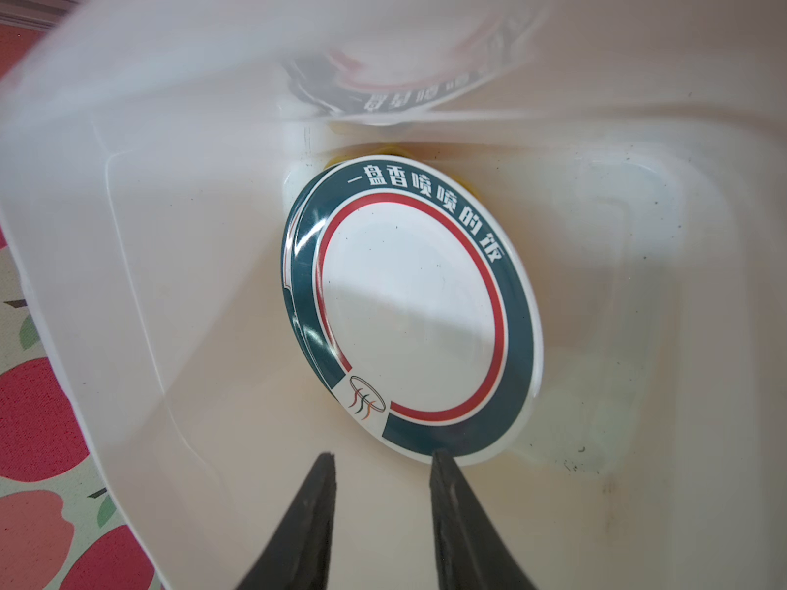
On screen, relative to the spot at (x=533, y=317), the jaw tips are lower.
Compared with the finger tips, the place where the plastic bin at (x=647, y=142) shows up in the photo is higher.
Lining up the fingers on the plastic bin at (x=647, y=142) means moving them 11.8 cm to the right and 7.6 cm up.
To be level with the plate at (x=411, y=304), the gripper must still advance 10.9 cm.
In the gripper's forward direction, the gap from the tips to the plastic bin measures 9.6 cm.
